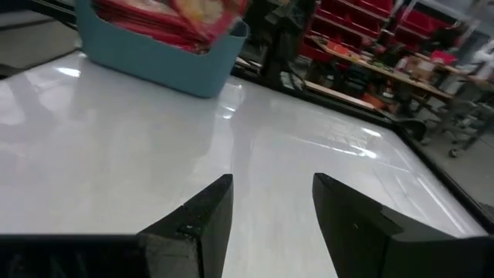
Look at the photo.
My fingers vs the basket at (154, 62): how far apart, left to right?

left 0.155 meters

Question for the scene: gripper goes 0.2 meters ahead in its facing direction — is the basket at (154, 62) still beyond it?

yes

